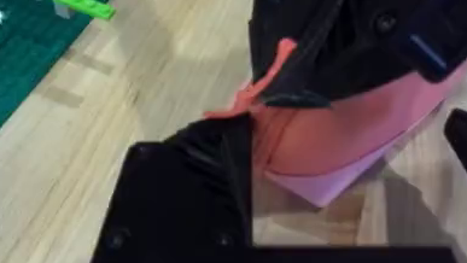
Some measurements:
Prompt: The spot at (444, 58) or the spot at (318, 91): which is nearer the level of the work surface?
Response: The spot at (318, 91)

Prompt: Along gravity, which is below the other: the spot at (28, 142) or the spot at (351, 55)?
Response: The spot at (28, 142)

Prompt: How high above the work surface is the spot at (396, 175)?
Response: 0 mm

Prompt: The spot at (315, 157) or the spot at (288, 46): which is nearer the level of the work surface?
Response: The spot at (315, 157)

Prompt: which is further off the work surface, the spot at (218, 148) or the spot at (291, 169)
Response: The spot at (218, 148)

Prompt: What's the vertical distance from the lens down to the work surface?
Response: 223 mm

